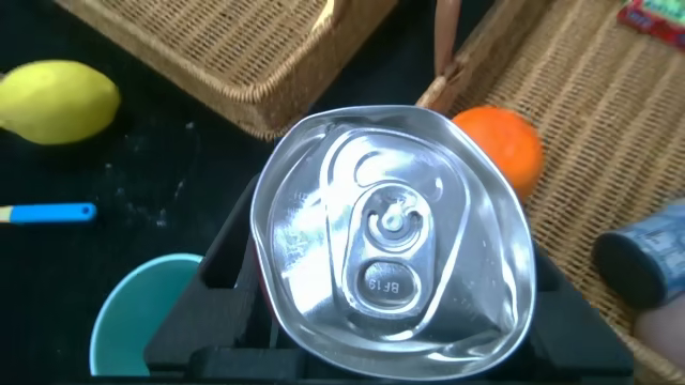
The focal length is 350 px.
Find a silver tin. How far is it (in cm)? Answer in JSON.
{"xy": [391, 233], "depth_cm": 8.1}
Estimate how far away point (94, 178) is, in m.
0.30
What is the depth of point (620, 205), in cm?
25.9
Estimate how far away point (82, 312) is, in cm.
26.6
